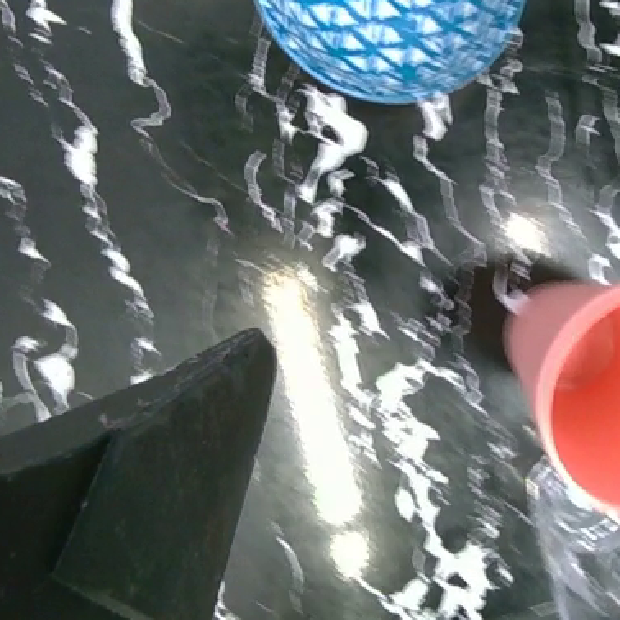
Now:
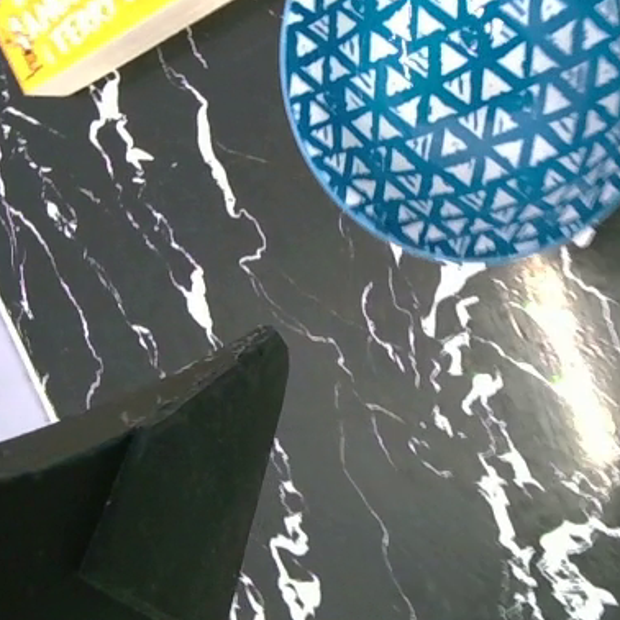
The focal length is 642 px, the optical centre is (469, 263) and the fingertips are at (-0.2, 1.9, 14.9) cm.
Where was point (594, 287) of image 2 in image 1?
[442, 171]
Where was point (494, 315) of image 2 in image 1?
[364, 188]
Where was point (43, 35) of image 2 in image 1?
out of view
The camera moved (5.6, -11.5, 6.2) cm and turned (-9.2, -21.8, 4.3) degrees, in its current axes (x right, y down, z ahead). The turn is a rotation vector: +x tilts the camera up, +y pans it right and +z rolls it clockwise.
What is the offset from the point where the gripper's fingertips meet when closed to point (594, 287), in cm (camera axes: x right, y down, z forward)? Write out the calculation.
In image 1: (442, 171)
Lens distortion: small
Corrected for the turn = (442, 171) rotated by (9.2, 21.8, -4.3) degrees = (687, 45)
Shift in y = 45 - 287 = -242 px
Pixels from centre = 45 - 263 = -218 px
Depth = (focal length * move down - pixels from centre * move ahead) / shift = (642 * (-11.5) - (-218) * 6.2) / (-242) = (-7383 - (-1351.6)) / (-242) = -6031.4 / (-242) = 24.9 cm
Right of the camera = (x - centre x) * depth / focal length = (594 - 469) * 24.9 / 642 = 4.8 cm
Down from the camera = (y - centre y) * depth / focal length = (287 - 263) * 24.9 / 642 = 0.9 cm
Offset = (right, down, depth) - fingertips = (4.8, 0.9, 24.9) - (-0.2, 1.9, 14.9) = (5.0, -1.0, 10.0) cm
If I closed now, would that point be between the fingertips? no
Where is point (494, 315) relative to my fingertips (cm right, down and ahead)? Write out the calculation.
In image 1: (364, 188)
Lens distortion: small
Corrected for the turn = (364, 188) rotated by (9.2, 21.8, -4.3) degrees = (603, 77)
Shift in y = 77 - 315 = -238 px
Pixels from centre = 77 - 263 = -186 px
Depth = (focal length * move down - pixels from centre * move ahead) / shift = (642 * (-11.5) - (-186) * 6.2) / (-238) = (-7383 - (-1153.2)) / (-238) = -6229.8 / (-238) = 26.2 cm
Right of the camera = (x - centre x) * depth / focal length = (494 - 469) * 26.2 / 642 = 1.0 cm
Down from the camera = (y - centre y) * depth / focal length = (315 - 263) * 26.2 / 642 = 2.1 cm
Offset = (right, down, depth) - fingertips = (1.0, 2.1, 26.2) - (-0.2, 1.9, 14.9) = (1.2, 0.2, 11.3) cm
If I closed now, would that point be between the fingertips? no
